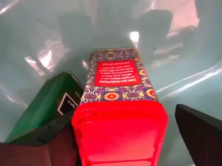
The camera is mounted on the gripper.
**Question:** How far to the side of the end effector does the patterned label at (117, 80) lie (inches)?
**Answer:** 0.4 inches left, approximately.

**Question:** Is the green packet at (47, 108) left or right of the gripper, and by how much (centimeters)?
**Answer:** Around 5.6 centimeters left.

